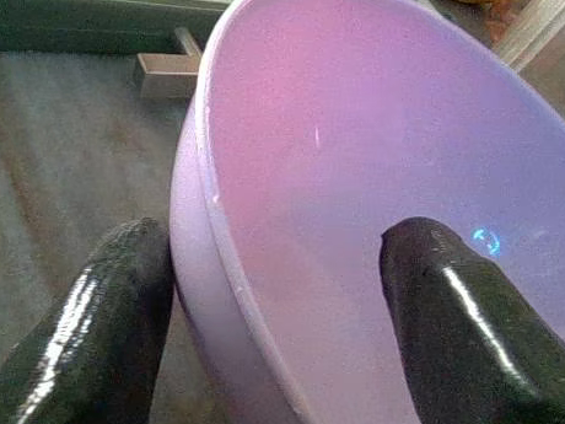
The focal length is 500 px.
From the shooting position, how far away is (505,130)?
178mm

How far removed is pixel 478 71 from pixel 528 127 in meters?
0.028

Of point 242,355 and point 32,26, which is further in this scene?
point 32,26

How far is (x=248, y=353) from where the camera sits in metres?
0.068

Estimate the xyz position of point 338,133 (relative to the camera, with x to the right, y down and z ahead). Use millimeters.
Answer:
(18, -26, 164)

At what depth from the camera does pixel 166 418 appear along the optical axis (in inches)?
4.07

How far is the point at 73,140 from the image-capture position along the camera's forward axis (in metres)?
0.138

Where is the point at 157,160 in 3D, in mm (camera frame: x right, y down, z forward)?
(-38, -16, 147)

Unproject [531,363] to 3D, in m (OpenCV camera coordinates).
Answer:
(0.030, 0.018, 0.062)

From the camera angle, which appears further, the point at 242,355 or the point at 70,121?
the point at 70,121

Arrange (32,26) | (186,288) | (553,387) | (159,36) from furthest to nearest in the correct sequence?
(159,36) > (32,26) > (186,288) > (553,387)

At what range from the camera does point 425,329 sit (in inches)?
3.09

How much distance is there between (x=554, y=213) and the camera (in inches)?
7.03

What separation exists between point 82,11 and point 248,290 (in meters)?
0.128

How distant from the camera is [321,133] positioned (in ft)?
0.527

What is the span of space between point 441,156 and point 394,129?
0.79 inches

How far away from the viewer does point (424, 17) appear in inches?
6.31

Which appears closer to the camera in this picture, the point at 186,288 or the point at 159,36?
the point at 186,288

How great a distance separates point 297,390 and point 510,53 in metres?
0.245

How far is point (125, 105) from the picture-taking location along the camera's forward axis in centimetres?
15.6

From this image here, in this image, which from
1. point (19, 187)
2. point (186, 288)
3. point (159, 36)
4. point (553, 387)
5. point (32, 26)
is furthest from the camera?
point (159, 36)

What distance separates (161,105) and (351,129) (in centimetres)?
6.4

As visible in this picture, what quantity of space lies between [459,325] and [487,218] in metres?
0.124
